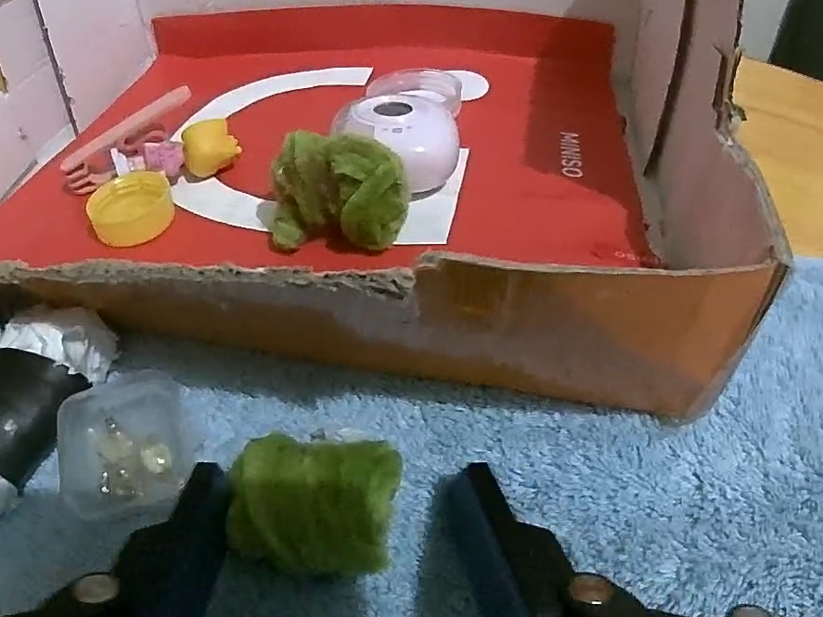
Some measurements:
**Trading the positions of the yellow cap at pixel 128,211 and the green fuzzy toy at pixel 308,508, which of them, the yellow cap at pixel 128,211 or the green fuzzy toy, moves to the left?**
the green fuzzy toy

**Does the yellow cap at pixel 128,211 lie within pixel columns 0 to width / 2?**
yes

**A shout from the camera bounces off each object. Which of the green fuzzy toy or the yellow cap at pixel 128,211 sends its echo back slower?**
the yellow cap

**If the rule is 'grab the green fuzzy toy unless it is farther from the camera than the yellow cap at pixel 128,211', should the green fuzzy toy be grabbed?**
yes

